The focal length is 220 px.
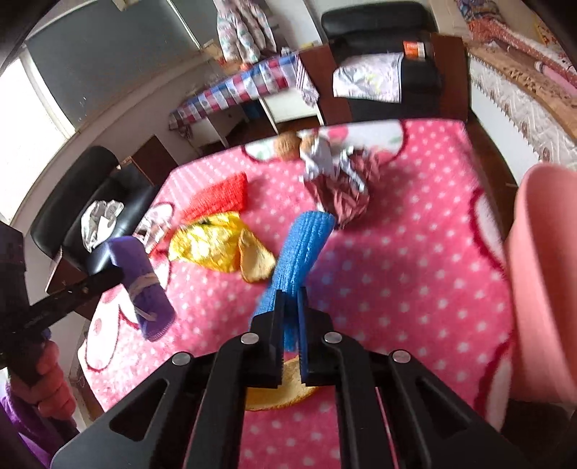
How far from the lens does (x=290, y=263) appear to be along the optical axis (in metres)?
0.13

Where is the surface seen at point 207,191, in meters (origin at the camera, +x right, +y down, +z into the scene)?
(-0.111, -0.063, 0.281)

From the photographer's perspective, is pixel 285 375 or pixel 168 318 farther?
pixel 168 318

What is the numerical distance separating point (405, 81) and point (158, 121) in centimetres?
186.2

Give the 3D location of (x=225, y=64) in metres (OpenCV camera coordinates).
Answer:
(-0.499, -1.354, 1.290)

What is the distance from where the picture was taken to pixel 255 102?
1771 mm

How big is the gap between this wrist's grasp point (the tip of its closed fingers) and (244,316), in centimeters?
6.5

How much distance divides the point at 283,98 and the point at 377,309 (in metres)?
1.49

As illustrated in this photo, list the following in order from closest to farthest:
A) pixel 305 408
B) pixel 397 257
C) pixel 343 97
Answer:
pixel 305 408
pixel 397 257
pixel 343 97

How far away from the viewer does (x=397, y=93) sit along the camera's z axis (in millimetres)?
872

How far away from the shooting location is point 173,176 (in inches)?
16.29

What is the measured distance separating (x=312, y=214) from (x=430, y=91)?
48.69 inches

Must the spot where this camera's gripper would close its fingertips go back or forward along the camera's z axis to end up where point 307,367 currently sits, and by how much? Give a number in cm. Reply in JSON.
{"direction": "back", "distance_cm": 6.1}

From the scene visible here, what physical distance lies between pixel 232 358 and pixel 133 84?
83.77 inches

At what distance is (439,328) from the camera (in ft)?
0.36

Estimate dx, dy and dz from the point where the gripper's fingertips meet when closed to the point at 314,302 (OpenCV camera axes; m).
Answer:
(0.017, 0.011, 0.029)

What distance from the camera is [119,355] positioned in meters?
0.19

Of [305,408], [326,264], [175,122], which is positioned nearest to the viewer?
[305,408]

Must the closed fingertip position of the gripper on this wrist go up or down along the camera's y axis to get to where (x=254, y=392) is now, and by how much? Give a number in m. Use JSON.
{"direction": "down", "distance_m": 0.062}

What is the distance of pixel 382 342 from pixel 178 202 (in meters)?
0.35

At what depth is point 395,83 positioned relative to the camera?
2.739 ft

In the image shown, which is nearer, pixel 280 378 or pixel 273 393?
pixel 280 378

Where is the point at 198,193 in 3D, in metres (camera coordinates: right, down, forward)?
(-0.127, -0.062, 0.288)

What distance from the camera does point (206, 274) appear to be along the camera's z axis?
21.8 cm

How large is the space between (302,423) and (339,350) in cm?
8.5

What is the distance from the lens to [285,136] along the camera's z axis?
0.855 ft
